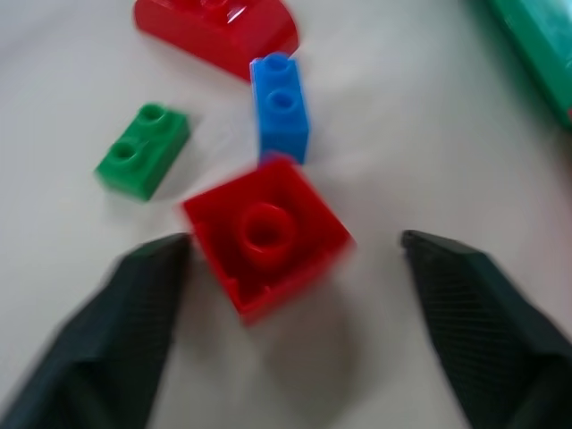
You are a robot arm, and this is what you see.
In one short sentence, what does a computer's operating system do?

It manages the computer's hardware and lets other programs run.

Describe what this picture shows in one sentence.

Red, blue and green toy building bricks lie on a pale surface, with two dark, blurry gripper fingers on either side of a red brick in the foreground.

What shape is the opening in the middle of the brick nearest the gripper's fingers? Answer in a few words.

A round, circular hole

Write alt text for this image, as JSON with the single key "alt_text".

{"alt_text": "Close-up of colorful plastic building bricks on a whitish surface, with dark gripper fingers at the lower edges."}

Does the camera see the square red block near (268,236) from a shorter distance than pixel (178,82)?

yes

